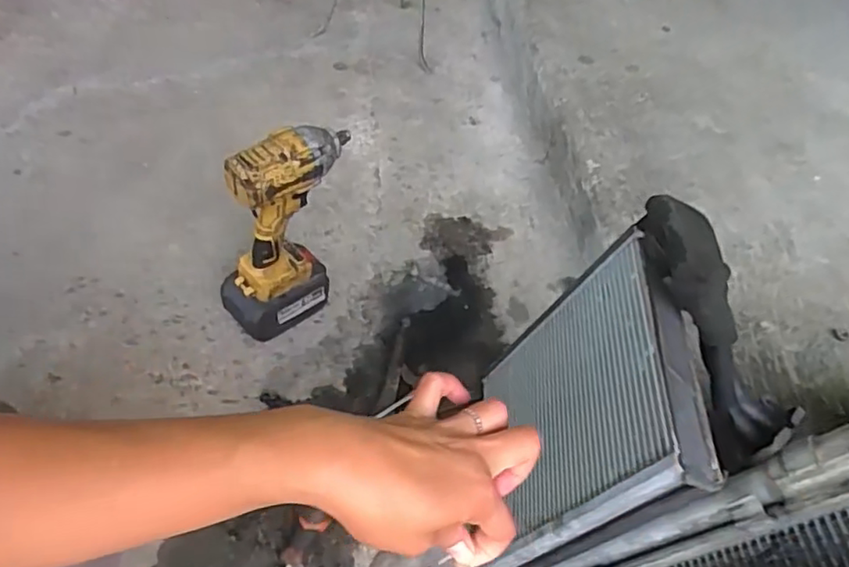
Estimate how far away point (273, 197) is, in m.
0.682
